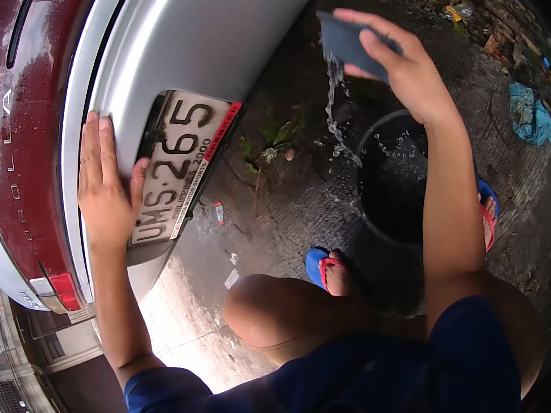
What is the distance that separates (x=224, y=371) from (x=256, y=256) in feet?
3.210

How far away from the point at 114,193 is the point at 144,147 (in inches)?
4.58

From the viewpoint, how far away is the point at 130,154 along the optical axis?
235 mm

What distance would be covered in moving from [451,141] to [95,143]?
1.305 ft

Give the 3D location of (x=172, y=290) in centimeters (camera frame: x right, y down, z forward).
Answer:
(-79.4, 65.7, 150.9)

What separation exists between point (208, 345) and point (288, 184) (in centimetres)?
124.1

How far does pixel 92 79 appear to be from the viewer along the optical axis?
0.559 ft

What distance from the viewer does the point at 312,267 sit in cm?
74.8

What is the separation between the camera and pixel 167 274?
5.014 ft

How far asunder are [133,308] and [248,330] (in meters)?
0.208

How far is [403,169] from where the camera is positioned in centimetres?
48.3

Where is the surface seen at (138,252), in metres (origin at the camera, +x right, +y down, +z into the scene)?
(-0.340, 0.115, 0.470)

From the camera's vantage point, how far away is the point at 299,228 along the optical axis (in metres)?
0.799

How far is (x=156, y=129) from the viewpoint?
0.950ft

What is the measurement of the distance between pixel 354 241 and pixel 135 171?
642 millimetres

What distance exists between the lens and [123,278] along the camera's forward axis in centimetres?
25.9

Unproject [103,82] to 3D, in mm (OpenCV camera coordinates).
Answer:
(-201, -151, 174)

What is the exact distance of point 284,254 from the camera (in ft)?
2.773
